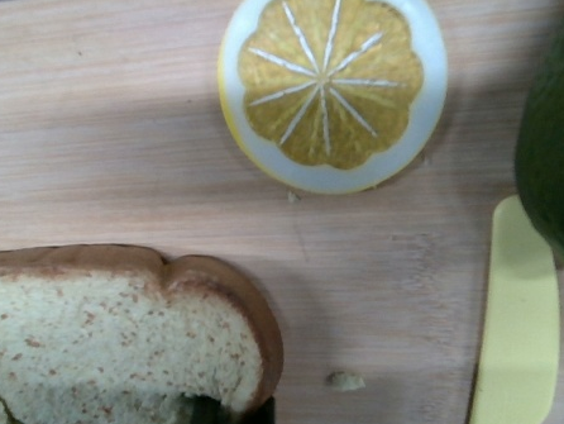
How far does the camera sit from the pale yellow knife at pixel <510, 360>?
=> About 143 mm
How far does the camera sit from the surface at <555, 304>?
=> About 136 mm
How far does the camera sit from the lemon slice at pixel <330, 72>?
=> About 128 mm
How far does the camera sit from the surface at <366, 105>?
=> About 128 mm
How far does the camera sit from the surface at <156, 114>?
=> About 140 mm
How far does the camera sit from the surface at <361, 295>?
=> About 147 mm
